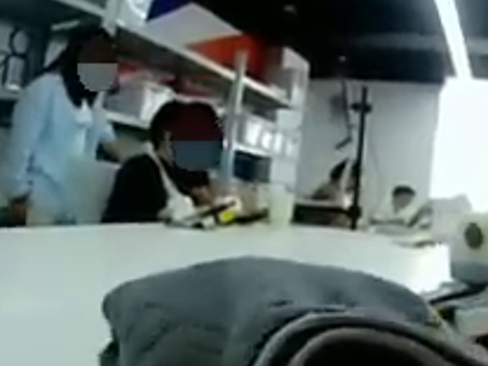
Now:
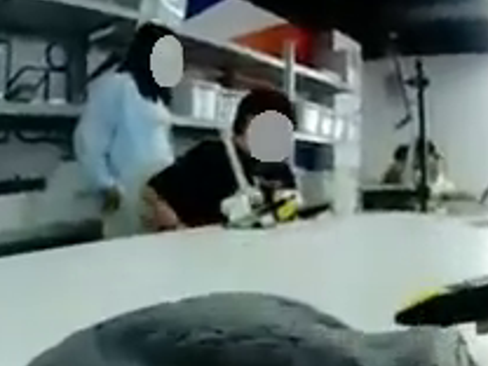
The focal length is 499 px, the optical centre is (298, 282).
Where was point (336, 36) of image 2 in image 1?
[287, 53]
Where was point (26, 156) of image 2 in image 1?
out of view
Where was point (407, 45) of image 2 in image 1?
[354, 69]
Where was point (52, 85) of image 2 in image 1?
[10, 71]
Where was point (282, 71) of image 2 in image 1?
[231, 82]
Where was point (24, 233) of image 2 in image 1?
out of view
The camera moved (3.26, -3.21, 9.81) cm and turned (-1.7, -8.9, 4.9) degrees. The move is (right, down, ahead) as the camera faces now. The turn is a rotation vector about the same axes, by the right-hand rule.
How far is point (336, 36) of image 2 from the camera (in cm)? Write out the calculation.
In image 1: (287, 53)
Lens distortion: too large to triangulate
Estimated depth: about 526.7 cm
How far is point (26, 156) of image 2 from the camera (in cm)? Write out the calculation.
In image 1: out of view, so can't triangulate
Estimated depth: about 252.4 cm
